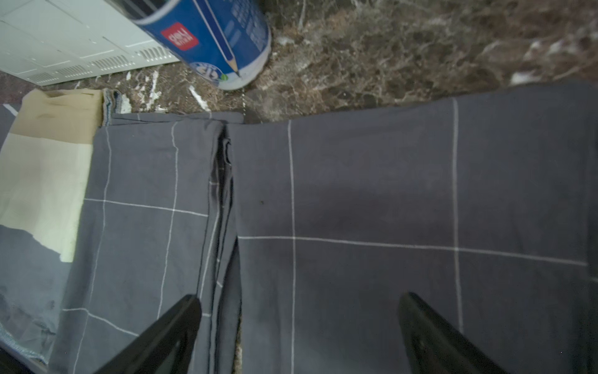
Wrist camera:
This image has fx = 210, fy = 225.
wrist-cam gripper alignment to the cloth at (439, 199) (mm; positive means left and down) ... (-81, -29)
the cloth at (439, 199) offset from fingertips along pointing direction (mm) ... 43
